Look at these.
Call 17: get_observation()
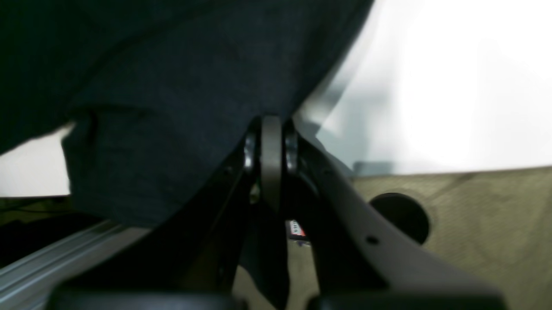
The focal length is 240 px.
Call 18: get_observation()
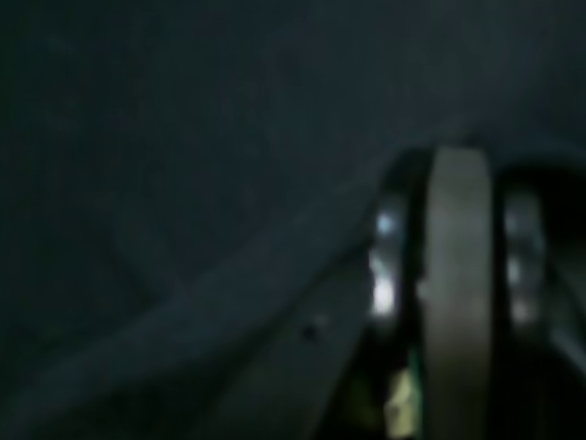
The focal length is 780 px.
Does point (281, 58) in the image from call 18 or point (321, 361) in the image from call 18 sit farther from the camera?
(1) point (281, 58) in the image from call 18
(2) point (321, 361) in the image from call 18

(1) point (281, 58) in the image from call 18

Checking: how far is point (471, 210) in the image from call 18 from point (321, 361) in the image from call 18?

2.8 cm.

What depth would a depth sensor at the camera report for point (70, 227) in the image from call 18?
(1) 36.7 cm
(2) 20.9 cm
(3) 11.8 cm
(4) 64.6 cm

(2) 20.9 cm

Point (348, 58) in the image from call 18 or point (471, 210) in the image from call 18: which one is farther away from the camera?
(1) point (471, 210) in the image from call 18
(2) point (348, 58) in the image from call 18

(2) point (348, 58) in the image from call 18

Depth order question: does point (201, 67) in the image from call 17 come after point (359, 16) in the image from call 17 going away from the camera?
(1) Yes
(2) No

(1) Yes

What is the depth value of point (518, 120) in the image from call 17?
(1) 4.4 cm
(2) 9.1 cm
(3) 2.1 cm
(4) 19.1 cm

(2) 9.1 cm

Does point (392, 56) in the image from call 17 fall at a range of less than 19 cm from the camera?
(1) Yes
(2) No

(1) Yes

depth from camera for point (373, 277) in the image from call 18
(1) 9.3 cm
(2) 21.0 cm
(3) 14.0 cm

(1) 9.3 cm

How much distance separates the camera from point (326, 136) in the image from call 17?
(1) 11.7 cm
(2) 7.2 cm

(1) 11.7 cm

